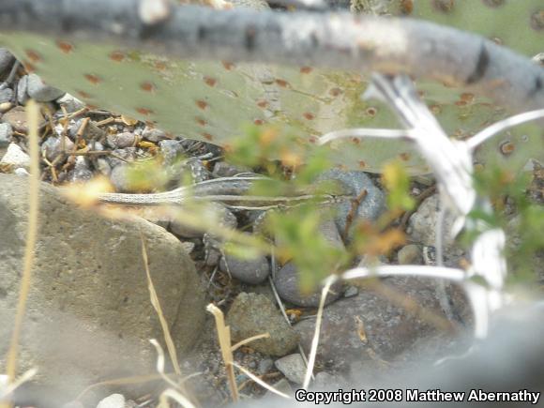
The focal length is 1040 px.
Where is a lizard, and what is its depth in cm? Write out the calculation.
Position in the image: (233, 194)
Edges: (98, 198), (355, 194)
Apparent span = √((355 − 98)² + (198 − 194)²) = 257 px
Physical span ≈ 12.5 cm
Distance from the camera = focal length × physical span / apparent span = 1040 × 12.5 / 257 = 50.6 cm
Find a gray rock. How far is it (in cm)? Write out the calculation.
Position in the image: (373, 324)
Edges: (306, 349), (437, 300)
Apparent span = √((437 − 306)² + (349 − 300)²) = 140 px
Physical span ≈ 6.0 cm
Distance from the camera = focal length × physical span / apparent span = 1040 × 6.0 / 140 = 44.6 cm
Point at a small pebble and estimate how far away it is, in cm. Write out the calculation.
Position in the image: (261, 323)
Edges: (233, 302), (293, 349)
Apparent span = √((293 − 233)² + (349 − 302)²) = 76 px
Physical span ≈ 3.3 cm
Distance from the camera = focal length × physical span / apparent span = 1040 × 3.3 / 76 = 45.2 cm
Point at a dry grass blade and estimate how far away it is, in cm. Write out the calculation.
Position in the image: (158, 309)
Edges: (140, 232), (177, 374)
Apparent span = √((177 − 140)² + (374 − 232)²) = 147 px
Physical span ≈ 5.0 cm
Distance from the camera = focal length × physical span / apparent span = 1040 × 5.0 / 147 = 35.4 cm
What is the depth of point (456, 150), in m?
0.271
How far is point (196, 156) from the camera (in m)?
0.536
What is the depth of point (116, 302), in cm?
43.3
